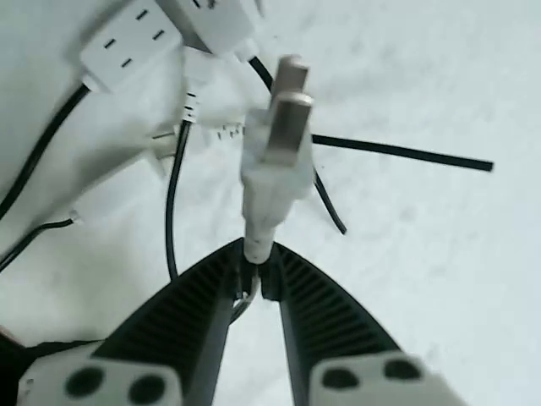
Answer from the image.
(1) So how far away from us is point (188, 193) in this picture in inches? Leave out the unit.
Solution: 9.5
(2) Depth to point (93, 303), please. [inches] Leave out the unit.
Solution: 10.1
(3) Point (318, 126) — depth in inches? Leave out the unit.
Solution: 9.3
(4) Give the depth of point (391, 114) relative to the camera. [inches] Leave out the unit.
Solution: 9.5
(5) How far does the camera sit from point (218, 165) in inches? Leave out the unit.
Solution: 9.4
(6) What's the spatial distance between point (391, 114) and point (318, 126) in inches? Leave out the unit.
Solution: 1.9
